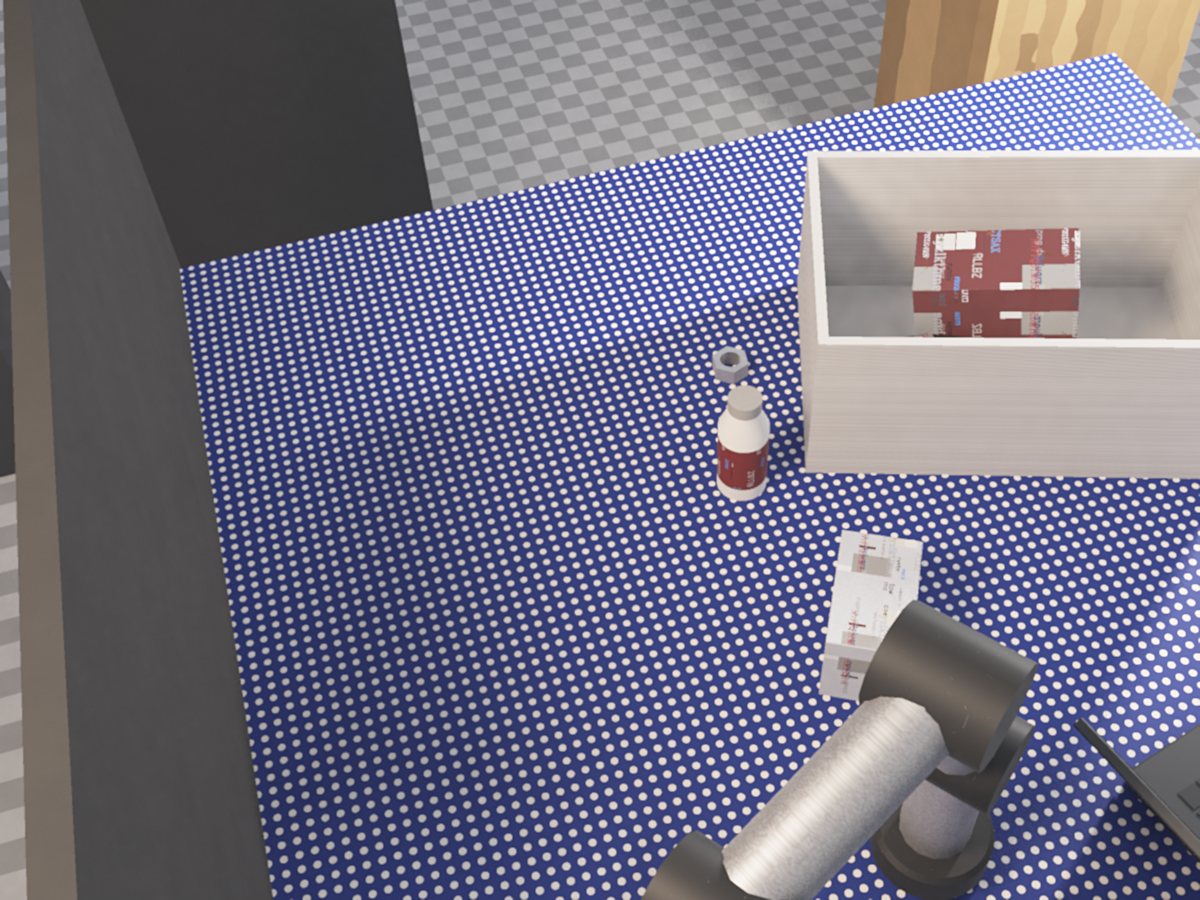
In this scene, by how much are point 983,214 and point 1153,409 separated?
0.909ft

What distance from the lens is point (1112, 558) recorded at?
120.5 centimetres

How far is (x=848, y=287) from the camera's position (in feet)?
4.722

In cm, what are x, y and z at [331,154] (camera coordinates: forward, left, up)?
(223.6, 43.6, 48.0)

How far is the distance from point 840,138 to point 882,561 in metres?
0.669

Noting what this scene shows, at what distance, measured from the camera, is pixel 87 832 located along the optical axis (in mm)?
602

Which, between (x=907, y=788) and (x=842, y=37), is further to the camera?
(x=842, y=37)

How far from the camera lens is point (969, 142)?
1.590m

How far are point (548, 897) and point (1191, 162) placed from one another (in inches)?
35.03

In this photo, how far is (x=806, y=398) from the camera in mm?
1290

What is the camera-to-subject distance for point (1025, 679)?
0.722 metres

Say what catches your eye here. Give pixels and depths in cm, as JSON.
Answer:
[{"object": "bottle", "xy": [743, 445], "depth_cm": 120.8}, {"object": "box", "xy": [865, 605], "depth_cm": 109.2}]

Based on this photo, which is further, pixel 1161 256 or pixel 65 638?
pixel 1161 256

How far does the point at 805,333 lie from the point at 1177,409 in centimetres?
33.7

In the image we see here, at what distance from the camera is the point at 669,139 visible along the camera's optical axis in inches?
113.62

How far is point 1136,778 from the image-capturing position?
870mm

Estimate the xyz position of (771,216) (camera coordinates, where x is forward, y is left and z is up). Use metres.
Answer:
(1.523, -0.190, 0.259)

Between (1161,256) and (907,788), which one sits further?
(1161,256)
